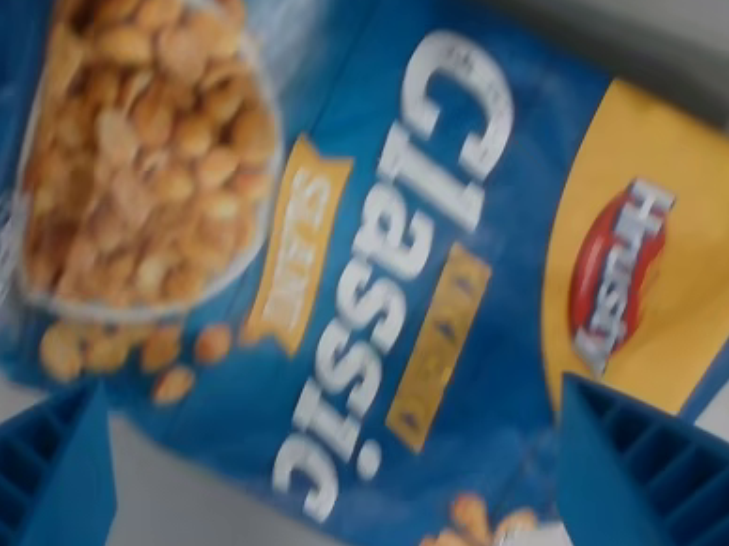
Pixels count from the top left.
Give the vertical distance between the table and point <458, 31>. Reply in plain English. Relative to the table, the height of point <458, 31> is 1.6 centimeters.
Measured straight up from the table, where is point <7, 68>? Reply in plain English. Relative to the table, the height of point <7, 68> is 4.0 centimeters.
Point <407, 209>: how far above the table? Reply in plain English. Point <407, 209> is 1.9 centimeters above the table.
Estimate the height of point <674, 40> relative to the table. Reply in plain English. Measured up from the table, point <674, 40> is at 0.0 centimeters.
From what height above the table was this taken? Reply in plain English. The camera is 29.6 centimeters above the table.
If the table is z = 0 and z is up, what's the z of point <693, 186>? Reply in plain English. Measured up from the table, point <693, 186> is at 3.0 centimeters.
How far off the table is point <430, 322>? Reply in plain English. Relative to the table, the height of point <430, 322> is 2.0 centimeters.
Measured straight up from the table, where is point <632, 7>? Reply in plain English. Point <632, 7> is 0.0 centimeters above the table.
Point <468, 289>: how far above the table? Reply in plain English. Point <468, 289> is 2.1 centimeters above the table.
